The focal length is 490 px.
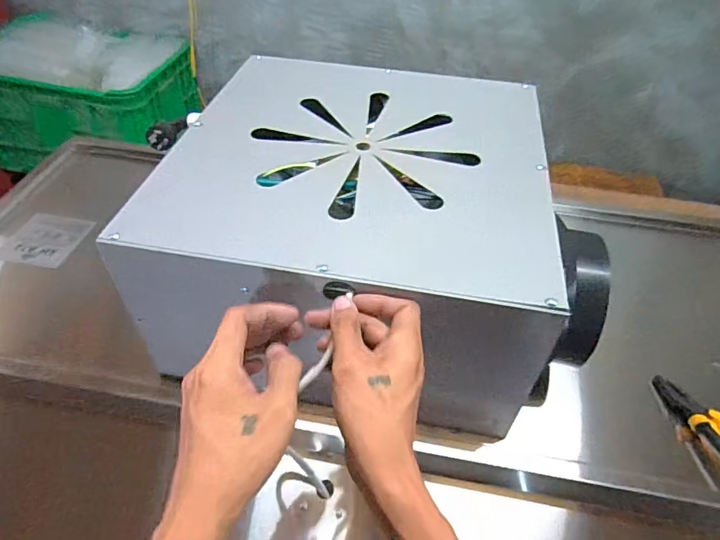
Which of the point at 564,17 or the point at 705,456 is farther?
the point at 564,17

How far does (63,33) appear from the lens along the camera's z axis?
47.71 inches

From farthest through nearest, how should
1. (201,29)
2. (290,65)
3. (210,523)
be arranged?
(201,29) > (290,65) > (210,523)

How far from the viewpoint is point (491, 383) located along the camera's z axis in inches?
20.52

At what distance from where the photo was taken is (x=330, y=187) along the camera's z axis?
482mm

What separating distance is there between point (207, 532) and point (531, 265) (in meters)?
0.31

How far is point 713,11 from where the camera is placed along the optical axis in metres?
1.10

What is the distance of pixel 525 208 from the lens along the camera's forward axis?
1.526 ft

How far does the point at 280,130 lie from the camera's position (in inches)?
21.84

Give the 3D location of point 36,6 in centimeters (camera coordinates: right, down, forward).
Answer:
(-89.8, -73.3, 135.9)

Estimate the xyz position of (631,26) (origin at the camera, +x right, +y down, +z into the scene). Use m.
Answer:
(0.648, -0.581, 1.160)

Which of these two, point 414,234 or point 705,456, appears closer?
point 414,234

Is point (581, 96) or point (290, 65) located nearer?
point (290, 65)

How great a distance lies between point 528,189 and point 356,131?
202 millimetres

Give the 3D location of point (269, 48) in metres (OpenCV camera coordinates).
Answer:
(-0.248, -0.607, 1.339)

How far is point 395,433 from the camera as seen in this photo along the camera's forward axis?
327mm

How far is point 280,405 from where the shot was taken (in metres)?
0.31

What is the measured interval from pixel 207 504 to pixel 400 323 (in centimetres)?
17.8

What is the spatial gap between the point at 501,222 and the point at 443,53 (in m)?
0.99

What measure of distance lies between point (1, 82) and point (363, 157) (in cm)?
107.8

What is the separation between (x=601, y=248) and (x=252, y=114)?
1.350ft

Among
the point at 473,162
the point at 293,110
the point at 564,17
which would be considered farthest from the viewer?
the point at 564,17

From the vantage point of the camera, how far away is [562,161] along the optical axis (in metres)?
1.38
